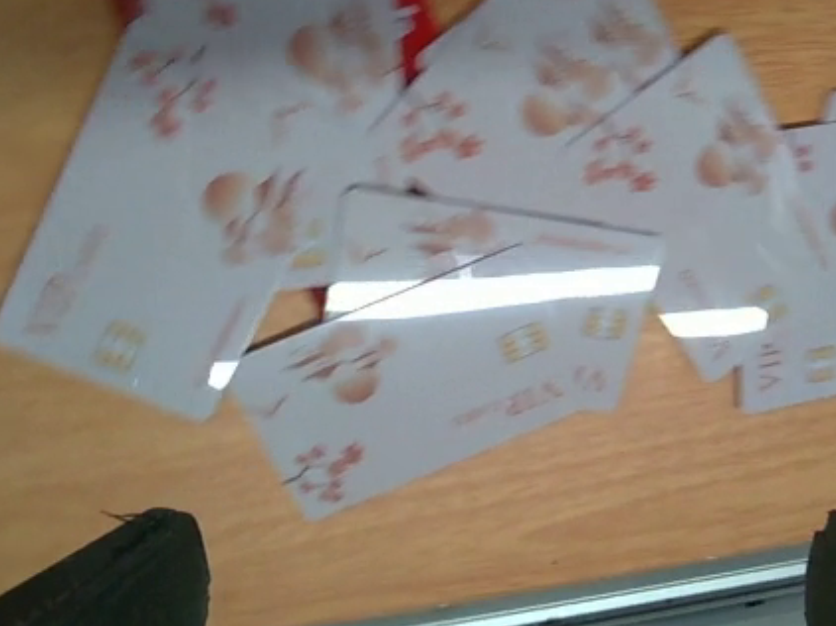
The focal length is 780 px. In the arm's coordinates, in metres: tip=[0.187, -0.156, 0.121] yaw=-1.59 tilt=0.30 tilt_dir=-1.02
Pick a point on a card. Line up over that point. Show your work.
Card: at (424, 377)
Going straight down, the gripper lands at: (398, 289)
Offset right in the picture ≈ 0.006 m
Offset up in the picture ≈ -0.026 m
Picture right, in the arm's axes = (cos(yaw), sin(yaw)) = (cos(-1.59), sin(-1.59)) = (-0.019, -1.000)
Picture up, in the arm's axes = (-sin(yaw), cos(yaw)) = (1.000, -0.019)
Move = offset right × picture right + offset up × picture up = 0.006 × (-0.019, -1.000) + (-0.026) × (1.000, -0.019) = (-0.026, -0.006) m
Target = tip + move = (0.187, -0.156) + (-0.026, -0.006) = (0.161, -0.162) m
Distance to move = √((-0.026)² + (-0.006)²) = 0.027 m
Lined up before moving (within 0.02 m)? 0.027 ≥ 0.02, so no
